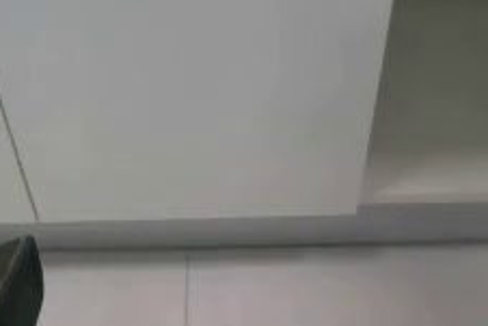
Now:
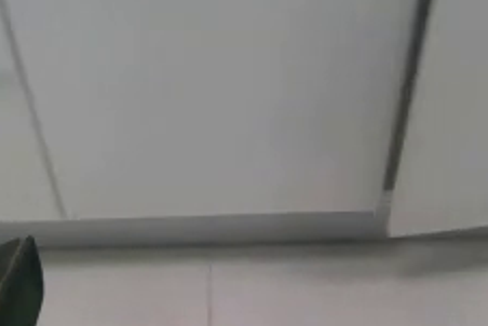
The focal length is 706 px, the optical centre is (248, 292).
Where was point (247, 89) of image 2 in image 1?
[222, 91]
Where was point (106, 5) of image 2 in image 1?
[76, 5]
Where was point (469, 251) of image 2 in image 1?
[452, 254]
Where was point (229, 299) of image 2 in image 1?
[208, 302]
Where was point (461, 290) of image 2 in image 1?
[443, 294]
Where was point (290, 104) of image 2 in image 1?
[266, 106]
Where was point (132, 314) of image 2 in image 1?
[109, 317]
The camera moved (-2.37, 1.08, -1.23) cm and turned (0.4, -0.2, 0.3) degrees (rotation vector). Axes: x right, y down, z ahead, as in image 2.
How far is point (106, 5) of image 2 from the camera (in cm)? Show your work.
Same point in image 1: (76, 5)
Lens distortion: small
Without the rotation = (76, 5) rotated by (-0.4, 0.2, -0.3) degrees = (78, 12)
Parallax in x = 78 - 106 = -28 px
Pixels from centre = 78 - 248 = -170 px
Depth = (focal length * move right - pixels from centre * move ahead) / parallax = (706 * (-2.37) - (-170) * (-1.23)) / (-28) = (-1673.22 - 209.1) / (-28) = -1882.32 / (-28) = 67.2 cm
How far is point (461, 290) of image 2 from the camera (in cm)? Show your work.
Same point in image 1: (443, 294)
Lens distortion: small
Without the rotation = (443, 294) rotated by (-0.4, 0.2, -0.3) degrees = (446, 298)
Parallax in x = 446 - 461 = -15 px
Pixels from centre = 446 - 248 = 198 px
Depth = (focal length * move right - pixels from centre * move ahead) / parallax = (706 * (-2.37) - 198 * (-1.23)) / (-15) = (-1673.22 - (-243.54)) / (-15) = -1429.68 / (-15) = 95.3 cm
